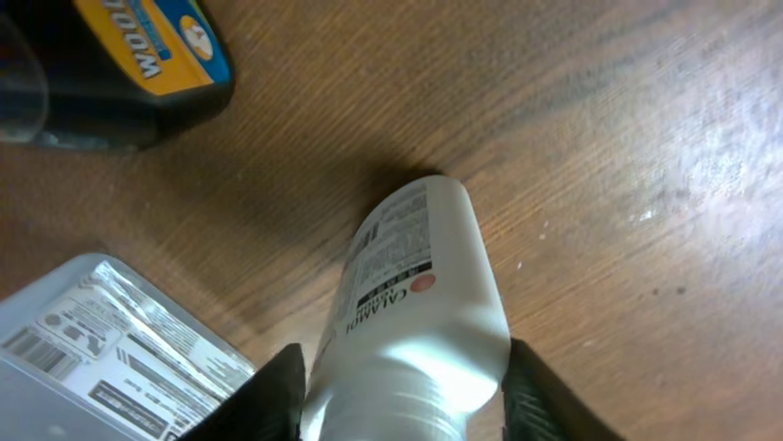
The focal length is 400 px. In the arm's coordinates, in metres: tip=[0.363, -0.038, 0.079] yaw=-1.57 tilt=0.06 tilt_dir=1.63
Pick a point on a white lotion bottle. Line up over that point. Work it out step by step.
White lotion bottle: at (421, 294)
Spot straight below the gripper: (400, 215)
Offset right in the picture ~ 0.007 m
Offset up in the picture ~ 0.015 m (as if seen from straight overhead; perspective puts the point's pixel below the landing spot)
Picture right, in the arm's axes = (cos(yaw), sin(yaw)) = (cos(-1.57), sin(-1.57)) = (0.001, -1.000)
Picture up, in the arm's axes = (-sin(yaw), cos(yaw)) = (1.000, 0.001)
Move = offset right * picture right + offset up * picture up = 0.007 * (0.001, -1.000) + 0.015 * (1.000, 0.001) = (0.015, -0.007) m
New position = tip + move = (0.363, -0.038) + (0.015, -0.007) = (0.378, -0.045) m
Distance to move = sqrt(0.015**2 + (-0.007)**2) = 0.017 m
Already lined up (within 0.02 m)? 0.017 < 0.02, so yes
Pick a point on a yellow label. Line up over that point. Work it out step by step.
Yellow label: at (135, 55)
Spot straight below the gripper: (400, 215)
Offset right in the picture ~ -0.064 m
Offset up in the picture ~ 0.067 m
Picture right, in the arm's axes = (cos(yaw), sin(yaw)) = (cos(-1.57), sin(-1.57)) = (0.001, -1.000)
Picture up, in the arm's axes = (-sin(yaw), cos(yaw)) = (1.000, 0.001)
Move = offset right * picture right + offset up * picture up = -0.064 * (0.001, -1.000) + 0.067 * (1.000, 0.001) = (0.067, 0.064) m
New position = tip + move = (0.363, -0.038) + (0.067, 0.064) = (0.430, 0.026) m
Distance to move = sqrt(0.067**2 + 0.064**2) = 0.093 m
Already lined up (within 0.02 m)? 0.093 >= 0.02, so no
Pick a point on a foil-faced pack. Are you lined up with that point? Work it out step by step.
Foil-faced pack: at (110, 355)
Spot straight below the gripper: (400, 215)
Offset right in the picture ~ -0.112 m
Offset up in the picture ~ -0.043 m
Picture right, in the arm's axes = (cos(yaw), sin(yaw)) = (cos(-1.57), sin(-1.57)) = (0.001, -1.000)
Picture up, in the arm's axes = (-sin(yaw), cos(yaw)) = (1.000, 0.001)
Move = offset right * picture right + offset up * picture up = -0.112 * (0.001, -1.000) + (-0.043) * (1.000, 0.001) = (-0.043, 0.112) m
New position = tip + move = (0.363, -0.038) + (-0.043, 0.112) = (0.320, 0.074) m
Distance to move = sqrt((-0.043)**2 + 0.112**2) = 0.120 m
Lined up (within 0.02 m)? 0.120 >= 0.02, so no
